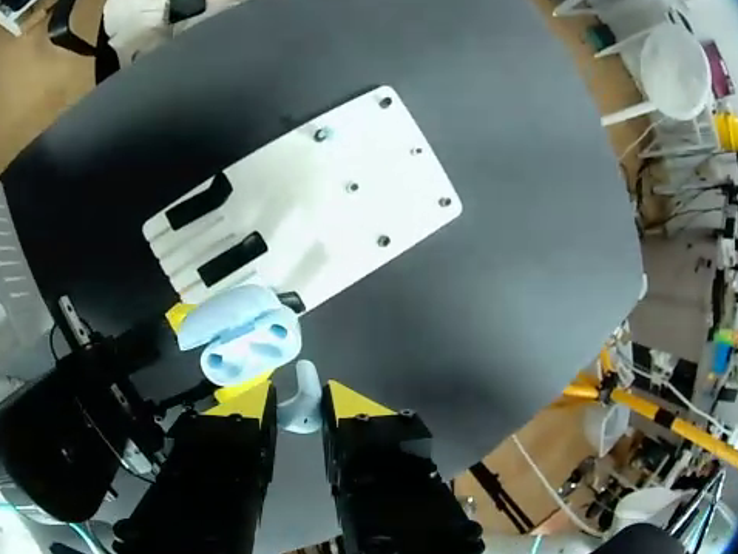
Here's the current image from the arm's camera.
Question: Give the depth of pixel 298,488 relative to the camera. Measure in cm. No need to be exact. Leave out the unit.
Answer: 34

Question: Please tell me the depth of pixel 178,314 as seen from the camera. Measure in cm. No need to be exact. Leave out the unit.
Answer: 14

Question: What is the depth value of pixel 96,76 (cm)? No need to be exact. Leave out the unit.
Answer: 48

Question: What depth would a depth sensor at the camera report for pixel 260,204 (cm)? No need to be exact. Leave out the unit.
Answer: 29

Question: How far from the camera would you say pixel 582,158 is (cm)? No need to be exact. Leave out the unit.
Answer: 41

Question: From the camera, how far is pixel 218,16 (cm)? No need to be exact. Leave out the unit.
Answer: 26

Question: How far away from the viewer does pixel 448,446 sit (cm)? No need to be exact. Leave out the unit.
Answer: 39

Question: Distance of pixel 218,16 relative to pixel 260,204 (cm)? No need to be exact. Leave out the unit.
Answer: 25

